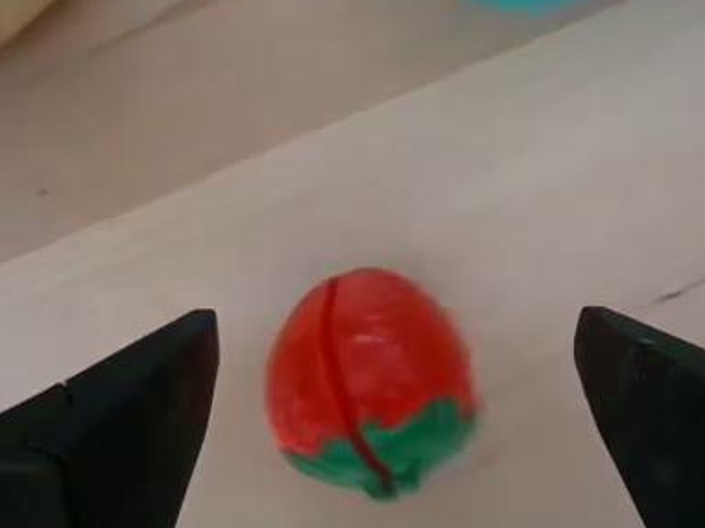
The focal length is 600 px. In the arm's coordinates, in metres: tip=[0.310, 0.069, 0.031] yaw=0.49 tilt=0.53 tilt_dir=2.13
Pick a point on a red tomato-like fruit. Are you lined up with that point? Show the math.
Red tomato-like fruit: at (368, 383)
Where the gripper would land: (381, 335)
Error right in the picture ≈ -0.003 m
Error up in the picture ≈ -0.010 m
Picture right, in the arm's axes = (cos(yaw), sin(yaw)) = (cos(0.49), sin(0.49)) = (0.882, 0.471)
Picture up, in the arm's axes = (-sin(yaw), cos(yaw)) = (-0.471, 0.882)
Move = error right × picture right + error up × picture up = -0.003 × (0.882, 0.471) + (-0.010) × (-0.471, 0.882) = (0.002, -0.010) m
Target = tip + move = (0.310, 0.069) + (0.002, -0.010) = (0.312, 0.059) m
Distance to move = √(0.002² + (-0.010)²) = 0.010 m
Lined up (within 0.02 m)? 0.010 < 0.02, so yes
